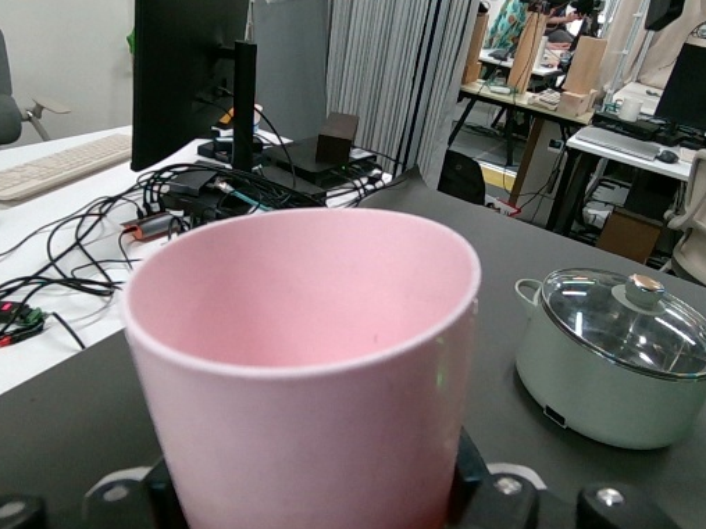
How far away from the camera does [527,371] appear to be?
2.397 ft

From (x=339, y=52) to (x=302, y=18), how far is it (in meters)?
0.272

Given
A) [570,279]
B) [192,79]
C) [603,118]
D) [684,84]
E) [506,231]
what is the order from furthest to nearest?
[603,118]
[684,84]
[506,231]
[192,79]
[570,279]

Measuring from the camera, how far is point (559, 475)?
0.633m

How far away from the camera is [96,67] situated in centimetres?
238.6

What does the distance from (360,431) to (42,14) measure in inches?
102.37

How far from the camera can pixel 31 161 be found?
1133mm

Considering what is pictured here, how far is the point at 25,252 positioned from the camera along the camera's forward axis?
0.873m

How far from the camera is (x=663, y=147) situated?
220.6 centimetres

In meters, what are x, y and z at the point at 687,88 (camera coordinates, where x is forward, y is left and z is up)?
(2.183, -1.395, 0.736)

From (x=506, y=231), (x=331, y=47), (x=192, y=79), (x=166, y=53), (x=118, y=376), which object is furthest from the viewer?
(x=331, y=47)

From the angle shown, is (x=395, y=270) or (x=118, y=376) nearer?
(x=395, y=270)

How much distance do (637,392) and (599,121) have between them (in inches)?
82.15

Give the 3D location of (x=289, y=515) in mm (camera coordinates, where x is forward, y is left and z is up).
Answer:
(95, 11, -44)

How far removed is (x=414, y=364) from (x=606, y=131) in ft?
8.430

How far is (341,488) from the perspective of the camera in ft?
0.303

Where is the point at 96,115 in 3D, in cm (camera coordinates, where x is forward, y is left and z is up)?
(246.4, 117.4, 68.2)

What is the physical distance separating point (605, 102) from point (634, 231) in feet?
2.172

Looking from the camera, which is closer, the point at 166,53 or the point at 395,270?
the point at 395,270

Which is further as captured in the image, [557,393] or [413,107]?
[413,107]

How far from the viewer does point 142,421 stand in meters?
0.614

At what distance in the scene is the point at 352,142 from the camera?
128.4 cm
